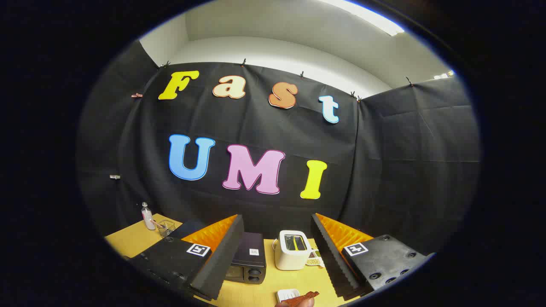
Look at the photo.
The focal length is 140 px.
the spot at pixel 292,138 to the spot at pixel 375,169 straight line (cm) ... 65.9
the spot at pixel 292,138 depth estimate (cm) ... 87.6
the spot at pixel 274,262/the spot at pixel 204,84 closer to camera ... spot at pixel 274,262
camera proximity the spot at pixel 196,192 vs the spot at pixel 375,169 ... spot at pixel 196,192
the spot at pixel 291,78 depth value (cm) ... 91.7
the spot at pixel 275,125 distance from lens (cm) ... 85.7
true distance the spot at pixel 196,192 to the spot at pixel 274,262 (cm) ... 62.4
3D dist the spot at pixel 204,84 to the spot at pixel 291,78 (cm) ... 66.2
